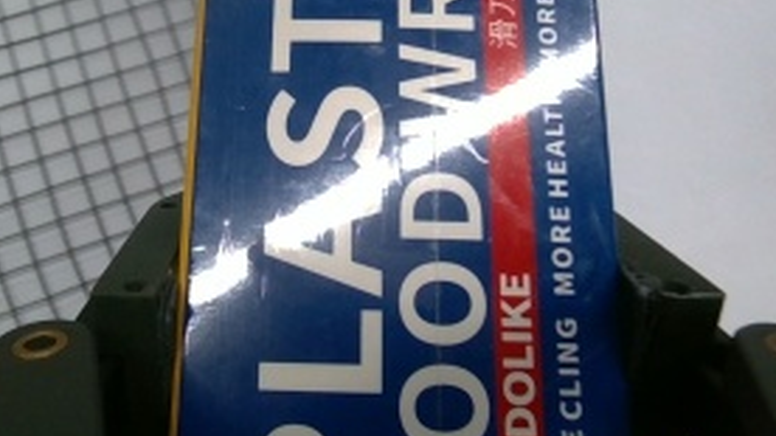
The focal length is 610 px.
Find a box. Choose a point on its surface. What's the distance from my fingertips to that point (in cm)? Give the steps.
Where the fingertips would meet: at (366, 236), depth ~ 11.2 cm
Box: at (400, 400), depth ~ 7.5 cm
Ahead = object depth - fingertip depth = 7.5 - 11.2 = -3.7 cm
Right of the fingertips ~ 0.1 cm
Down from the fingertips ~ 2.0 cm
Straight-line distance = sqrt(ahead**2 + right**2 + down**2) = sqrt((-3.7)**2 + 0.1**2 + 2.0**2) = 4.2 cm
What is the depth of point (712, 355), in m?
0.073
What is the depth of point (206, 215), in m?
0.081
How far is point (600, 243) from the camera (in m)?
0.079
